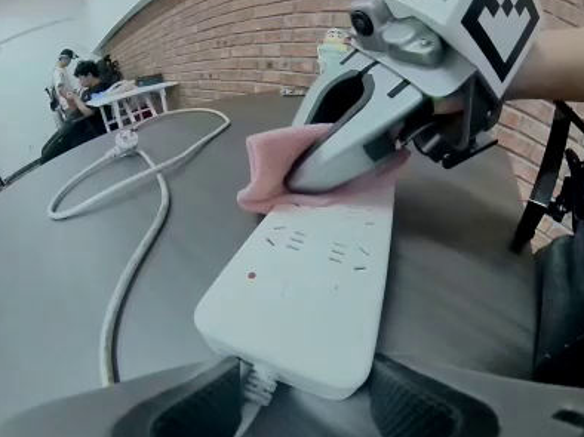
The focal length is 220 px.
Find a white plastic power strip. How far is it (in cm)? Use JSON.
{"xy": [295, 305], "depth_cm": 10.3}
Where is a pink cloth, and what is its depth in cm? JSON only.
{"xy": [271, 150], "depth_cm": 12.8}
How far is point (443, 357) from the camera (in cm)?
11.1
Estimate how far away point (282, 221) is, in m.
0.146
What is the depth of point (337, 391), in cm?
8.6
